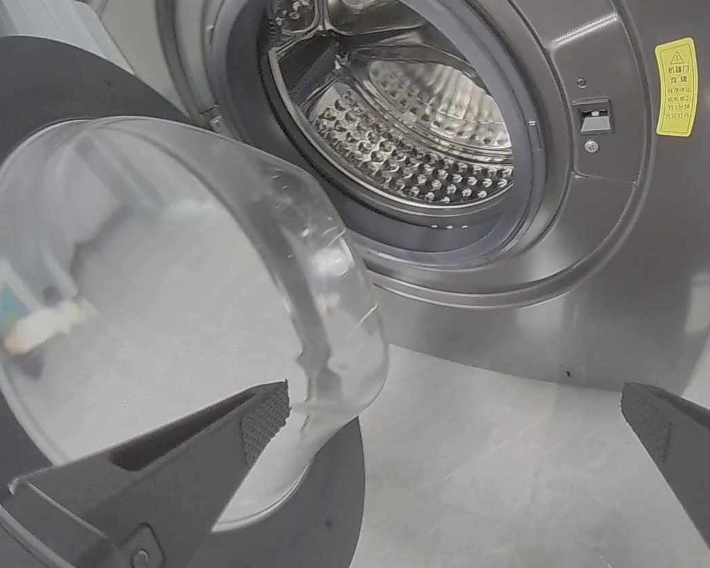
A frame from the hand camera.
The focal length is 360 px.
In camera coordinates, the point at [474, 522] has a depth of 0.459 m.
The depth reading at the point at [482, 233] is 0.297 m.
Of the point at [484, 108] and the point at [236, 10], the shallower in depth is the point at [236, 10].
